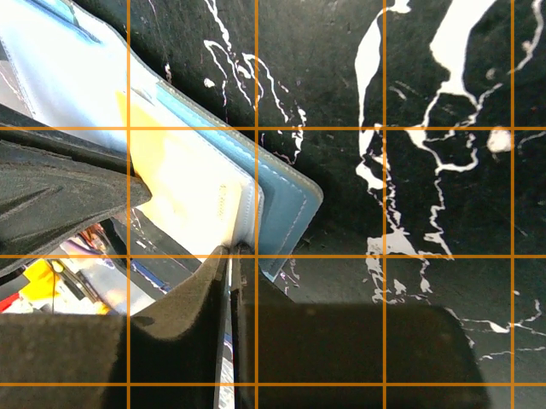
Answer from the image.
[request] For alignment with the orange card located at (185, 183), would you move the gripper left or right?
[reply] Left.
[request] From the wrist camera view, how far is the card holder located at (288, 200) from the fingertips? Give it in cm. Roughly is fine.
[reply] 5 cm.
